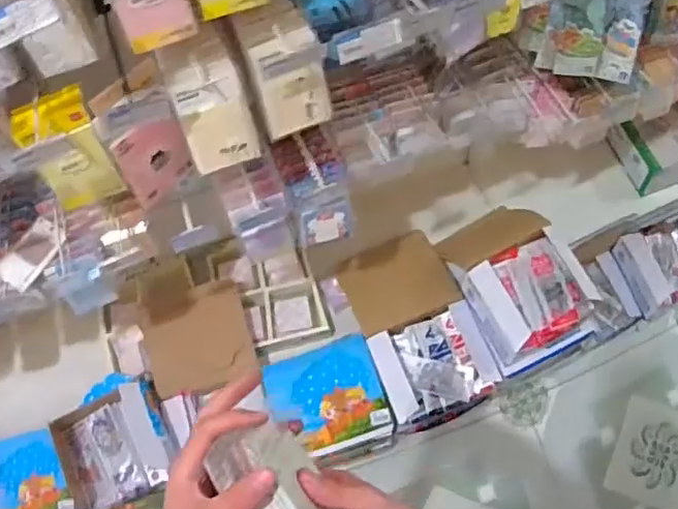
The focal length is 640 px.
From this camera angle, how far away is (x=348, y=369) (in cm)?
138.4

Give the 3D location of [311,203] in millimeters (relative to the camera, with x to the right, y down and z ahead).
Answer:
(-47, -87, 1089)

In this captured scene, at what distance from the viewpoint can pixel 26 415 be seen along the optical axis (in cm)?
144.8

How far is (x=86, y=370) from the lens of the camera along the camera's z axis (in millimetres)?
1542

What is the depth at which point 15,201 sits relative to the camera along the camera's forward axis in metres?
1.092

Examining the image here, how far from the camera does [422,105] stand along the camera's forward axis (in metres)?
1.170

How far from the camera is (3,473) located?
129.3 cm

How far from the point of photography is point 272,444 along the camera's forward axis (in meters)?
0.465

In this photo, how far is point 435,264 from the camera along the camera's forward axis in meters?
1.451

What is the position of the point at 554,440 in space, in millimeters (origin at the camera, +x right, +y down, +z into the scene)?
(564, 463, 1506)

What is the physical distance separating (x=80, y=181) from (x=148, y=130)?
15.8cm

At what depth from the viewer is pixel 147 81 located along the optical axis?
836 millimetres

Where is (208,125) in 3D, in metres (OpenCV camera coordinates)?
(-0.172, -0.173, 0.826)

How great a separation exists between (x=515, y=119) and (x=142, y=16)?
0.767 m
